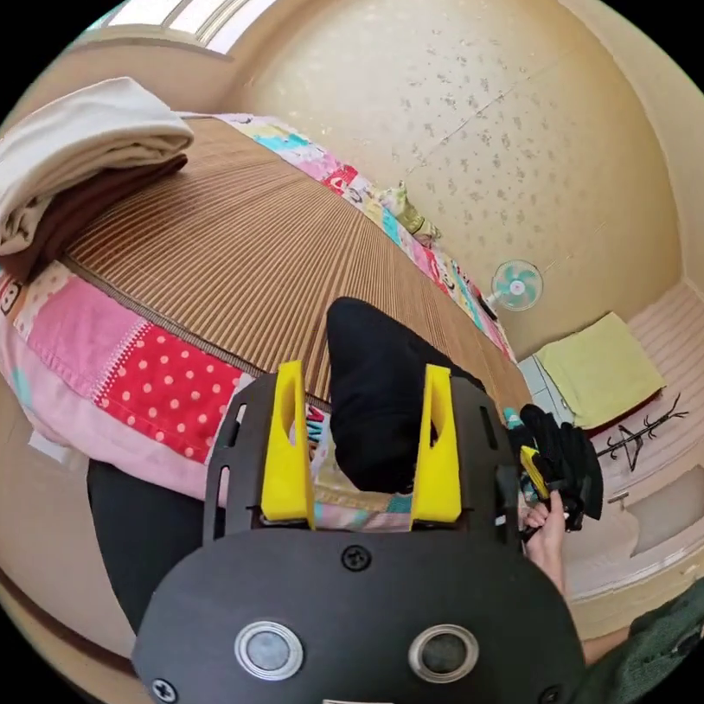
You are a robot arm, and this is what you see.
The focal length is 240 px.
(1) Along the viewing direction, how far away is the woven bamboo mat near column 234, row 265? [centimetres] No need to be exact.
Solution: Roughly 36 cm.
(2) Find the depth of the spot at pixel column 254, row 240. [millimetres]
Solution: It's roughly 426 mm from the lens.
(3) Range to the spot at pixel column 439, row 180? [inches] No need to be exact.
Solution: Its depth is about 59 in.
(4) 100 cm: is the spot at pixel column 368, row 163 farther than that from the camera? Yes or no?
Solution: Yes
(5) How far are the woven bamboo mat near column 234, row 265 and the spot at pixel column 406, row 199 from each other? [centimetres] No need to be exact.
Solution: Best guess: 151 cm.
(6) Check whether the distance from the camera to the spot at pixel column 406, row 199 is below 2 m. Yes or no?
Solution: Yes
